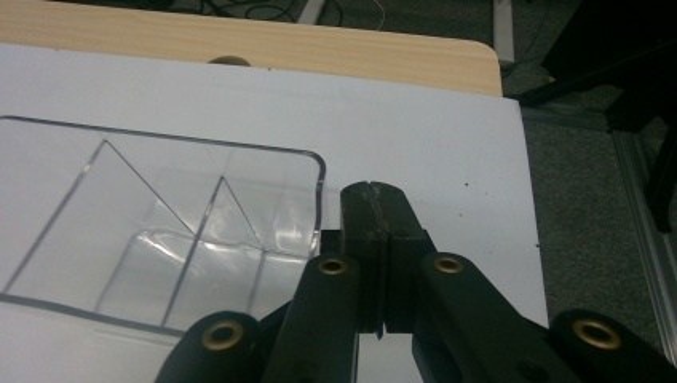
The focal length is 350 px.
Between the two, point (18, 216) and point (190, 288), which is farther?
point (18, 216)

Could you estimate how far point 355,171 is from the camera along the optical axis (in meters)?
0.239

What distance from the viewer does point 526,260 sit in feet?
0.663

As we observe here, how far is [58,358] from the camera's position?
0.181 m

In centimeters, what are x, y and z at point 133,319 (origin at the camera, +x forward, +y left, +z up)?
(19.1, 11.3, -7.1)

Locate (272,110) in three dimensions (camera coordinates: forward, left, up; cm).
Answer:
(26.8, 5.0, 6.3)

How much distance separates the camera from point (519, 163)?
236mm

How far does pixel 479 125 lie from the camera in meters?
0.254

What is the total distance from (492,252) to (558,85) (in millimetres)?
1079

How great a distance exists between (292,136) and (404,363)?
165 millimetres

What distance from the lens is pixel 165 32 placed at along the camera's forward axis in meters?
0.350

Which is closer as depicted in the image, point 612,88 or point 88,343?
point 88,343

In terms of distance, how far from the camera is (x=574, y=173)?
0.982 meters

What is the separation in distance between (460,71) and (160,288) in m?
0.296

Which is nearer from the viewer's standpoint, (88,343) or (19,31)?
(88,343)

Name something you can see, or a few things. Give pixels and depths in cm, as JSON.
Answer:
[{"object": "container", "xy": [173, 240], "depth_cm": 21.5}]

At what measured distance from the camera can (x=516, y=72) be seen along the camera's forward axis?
1.194 m

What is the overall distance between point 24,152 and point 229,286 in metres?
0.193
